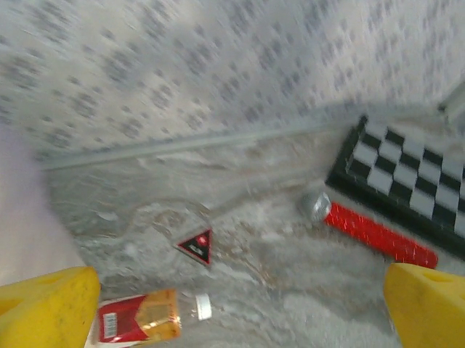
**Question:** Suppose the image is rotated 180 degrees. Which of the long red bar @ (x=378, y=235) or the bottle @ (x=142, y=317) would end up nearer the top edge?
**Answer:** The bottle.

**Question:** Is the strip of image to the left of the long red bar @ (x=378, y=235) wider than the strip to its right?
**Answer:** Yes.

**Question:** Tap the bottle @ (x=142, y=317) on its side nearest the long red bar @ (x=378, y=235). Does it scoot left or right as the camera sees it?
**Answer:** Left.

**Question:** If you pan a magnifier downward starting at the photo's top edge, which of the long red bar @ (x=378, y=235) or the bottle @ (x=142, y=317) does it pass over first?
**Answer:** The long red bar.

